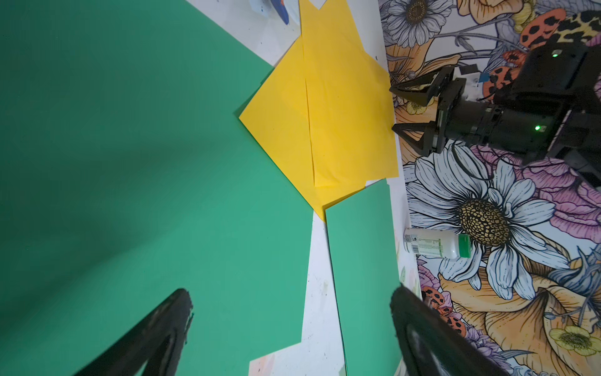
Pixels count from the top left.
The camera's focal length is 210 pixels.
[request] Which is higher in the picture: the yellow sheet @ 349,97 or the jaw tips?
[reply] the yellow sheet @ 349,97
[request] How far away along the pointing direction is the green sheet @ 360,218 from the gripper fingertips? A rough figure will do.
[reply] 189 mm
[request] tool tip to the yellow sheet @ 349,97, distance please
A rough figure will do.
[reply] 287 mm
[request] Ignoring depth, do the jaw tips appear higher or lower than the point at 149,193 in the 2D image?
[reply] lower
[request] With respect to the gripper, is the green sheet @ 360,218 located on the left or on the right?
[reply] right
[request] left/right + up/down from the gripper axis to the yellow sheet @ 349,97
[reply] right by 82 mm, up by 52 mm
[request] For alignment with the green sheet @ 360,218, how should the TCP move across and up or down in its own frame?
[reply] right by 96 mm, down by 94 mm
